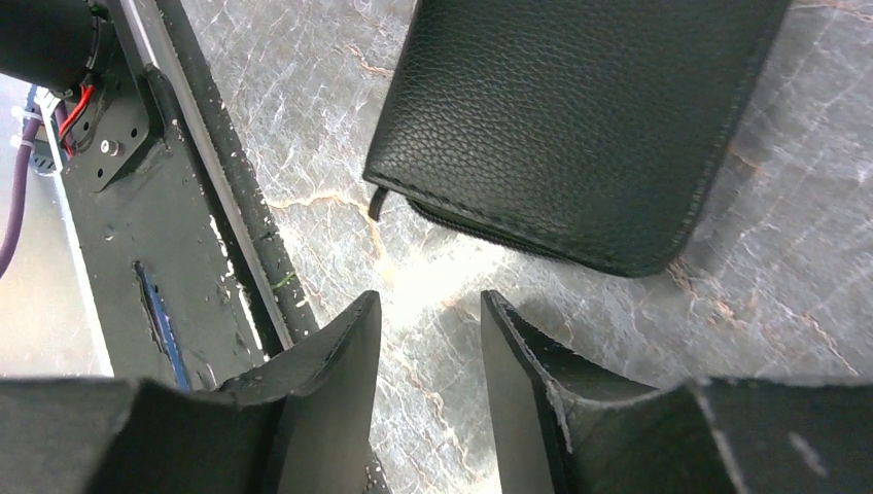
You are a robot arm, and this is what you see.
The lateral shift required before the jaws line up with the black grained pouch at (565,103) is 4.0 cm to the right.
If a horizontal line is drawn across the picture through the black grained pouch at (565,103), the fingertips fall below it.
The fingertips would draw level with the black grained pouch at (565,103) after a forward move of 3.4 cm.
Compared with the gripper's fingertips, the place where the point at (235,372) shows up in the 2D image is lower.
